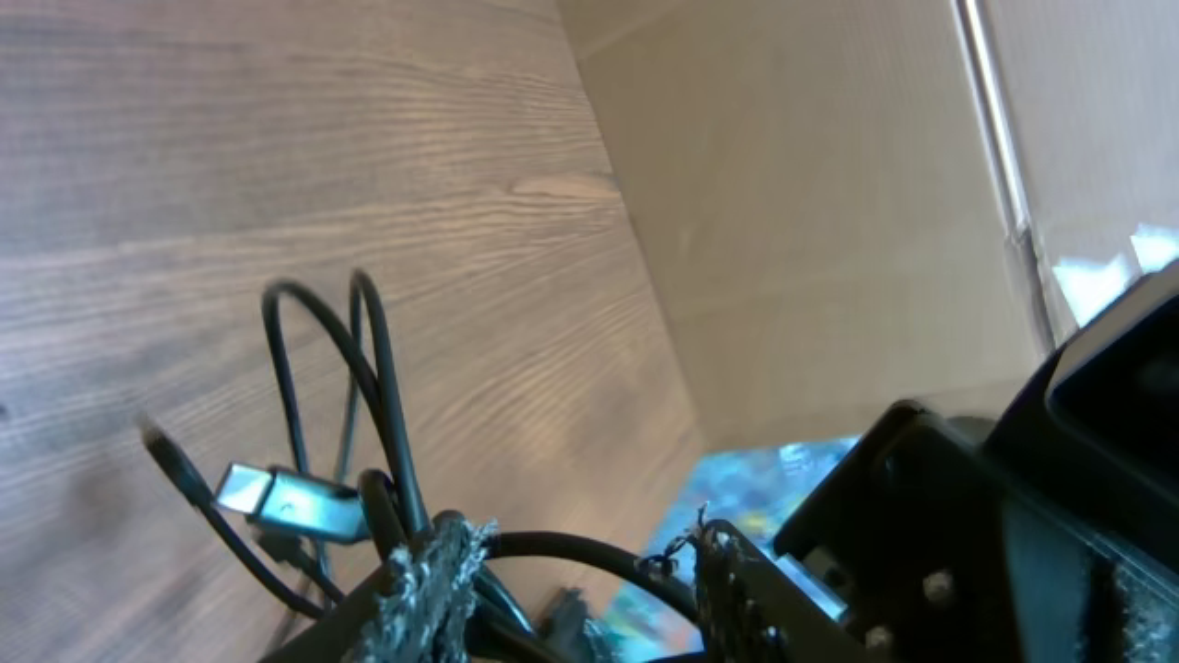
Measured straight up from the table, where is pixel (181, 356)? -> 0 mm
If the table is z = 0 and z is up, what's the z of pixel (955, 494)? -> 343 mm
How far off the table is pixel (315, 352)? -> 0 mm
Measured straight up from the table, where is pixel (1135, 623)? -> 370 mm
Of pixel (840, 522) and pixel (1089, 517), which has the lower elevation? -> Pixel (840, 522)
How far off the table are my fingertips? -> 295 mm
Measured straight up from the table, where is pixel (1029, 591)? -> 353 mm
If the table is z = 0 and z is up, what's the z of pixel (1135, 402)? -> 381 mm
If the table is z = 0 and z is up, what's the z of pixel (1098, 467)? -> 373 mm
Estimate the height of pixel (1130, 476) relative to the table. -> 378 mm
